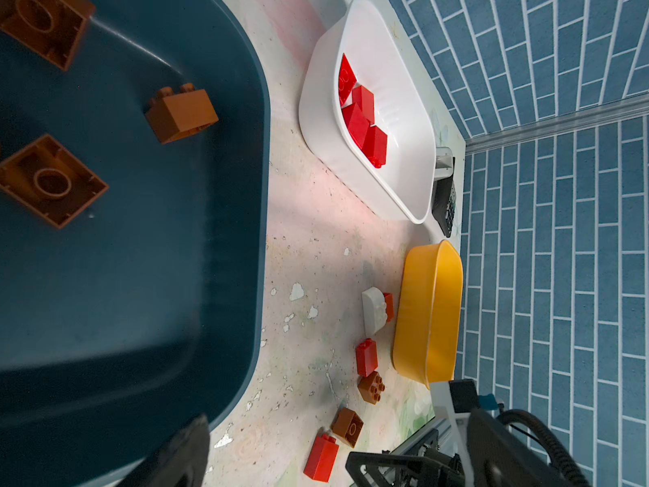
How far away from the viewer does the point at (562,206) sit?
70.4 cm
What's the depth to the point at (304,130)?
30.3 cm
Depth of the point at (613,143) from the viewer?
66.2 cm
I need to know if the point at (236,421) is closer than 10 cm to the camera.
No
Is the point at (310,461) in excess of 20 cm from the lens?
Yes
